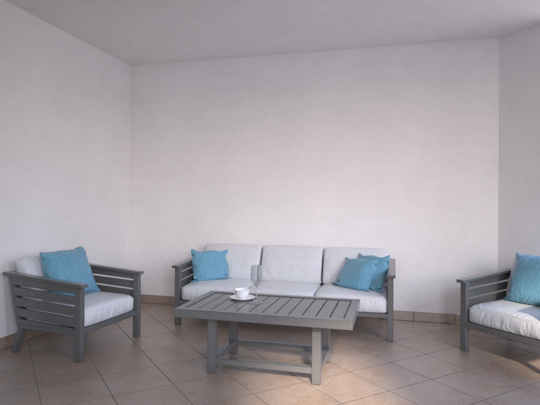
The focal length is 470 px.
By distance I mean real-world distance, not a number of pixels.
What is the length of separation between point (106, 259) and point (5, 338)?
4.89 ft

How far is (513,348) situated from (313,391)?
6.65 ft

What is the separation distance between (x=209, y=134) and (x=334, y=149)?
1.47m

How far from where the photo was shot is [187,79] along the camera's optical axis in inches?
218

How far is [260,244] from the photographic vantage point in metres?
5.32

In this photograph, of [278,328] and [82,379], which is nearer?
[82,379]

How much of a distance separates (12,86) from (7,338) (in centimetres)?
213

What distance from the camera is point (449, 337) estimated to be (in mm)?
4299

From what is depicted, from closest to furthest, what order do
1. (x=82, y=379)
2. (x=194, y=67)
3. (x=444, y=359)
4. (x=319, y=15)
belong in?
(x=82, y=379) → (x=444, y=359) → (x=319, y=15) → (x=194, y=67)

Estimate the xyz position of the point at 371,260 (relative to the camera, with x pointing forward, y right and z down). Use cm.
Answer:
(449, 98, 56)

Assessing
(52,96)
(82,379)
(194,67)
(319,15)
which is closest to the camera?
(82,379)

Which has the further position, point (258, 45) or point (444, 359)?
point (258, 45)

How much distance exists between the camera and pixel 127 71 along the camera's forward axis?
567cm

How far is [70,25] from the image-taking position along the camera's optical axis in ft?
14.5

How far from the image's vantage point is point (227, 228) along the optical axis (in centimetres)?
542

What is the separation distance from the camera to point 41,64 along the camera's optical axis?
4.30 meters

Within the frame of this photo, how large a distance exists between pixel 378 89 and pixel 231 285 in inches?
101

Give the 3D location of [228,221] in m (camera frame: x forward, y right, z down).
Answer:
(5.42, -0.48, 0.22)

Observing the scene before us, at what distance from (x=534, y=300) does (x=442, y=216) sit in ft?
4.30

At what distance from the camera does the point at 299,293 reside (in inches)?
173

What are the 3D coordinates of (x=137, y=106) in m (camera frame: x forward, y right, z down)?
(5.72, -1.61, -1.17)

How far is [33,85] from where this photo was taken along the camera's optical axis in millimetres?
4197
